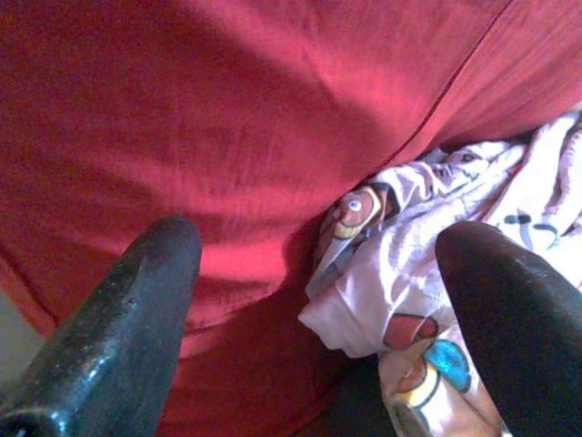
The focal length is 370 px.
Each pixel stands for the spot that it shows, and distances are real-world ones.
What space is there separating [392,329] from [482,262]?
27.4 centimetres

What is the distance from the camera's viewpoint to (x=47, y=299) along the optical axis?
0.21m

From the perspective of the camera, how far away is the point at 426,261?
0.34m

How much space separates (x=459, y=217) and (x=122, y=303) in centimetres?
36.9

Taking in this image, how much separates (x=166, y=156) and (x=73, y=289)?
0.376 feet

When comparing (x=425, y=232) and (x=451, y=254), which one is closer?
(x=451, y=254)

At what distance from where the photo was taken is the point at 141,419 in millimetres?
65

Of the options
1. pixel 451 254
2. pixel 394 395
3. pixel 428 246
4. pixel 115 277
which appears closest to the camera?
pixel 115 277

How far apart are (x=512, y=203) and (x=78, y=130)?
0.40 m

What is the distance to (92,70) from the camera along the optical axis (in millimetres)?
106

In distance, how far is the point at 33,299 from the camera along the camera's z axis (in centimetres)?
21.2

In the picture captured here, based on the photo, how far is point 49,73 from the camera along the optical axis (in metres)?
0.10

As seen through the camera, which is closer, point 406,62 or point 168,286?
point 168,286

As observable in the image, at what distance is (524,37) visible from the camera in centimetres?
23.0

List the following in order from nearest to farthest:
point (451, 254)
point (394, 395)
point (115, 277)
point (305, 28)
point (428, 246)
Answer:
point (115, 277), point (451, 254), point (305, 28), point (394, 395), point (428, 246)

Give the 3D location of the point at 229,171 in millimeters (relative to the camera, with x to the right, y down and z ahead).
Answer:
(-29, -23, 174)

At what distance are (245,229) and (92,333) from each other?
7.21 inches

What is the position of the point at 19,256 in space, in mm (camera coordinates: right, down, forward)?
(-130, 18, 174)

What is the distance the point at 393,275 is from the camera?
337 millimetres

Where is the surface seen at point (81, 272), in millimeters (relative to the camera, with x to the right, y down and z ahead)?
(-109, 28, 190)

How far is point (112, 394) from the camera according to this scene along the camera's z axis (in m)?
0.06

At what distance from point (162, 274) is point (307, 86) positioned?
10.4 cm

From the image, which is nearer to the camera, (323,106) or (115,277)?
(115,277)
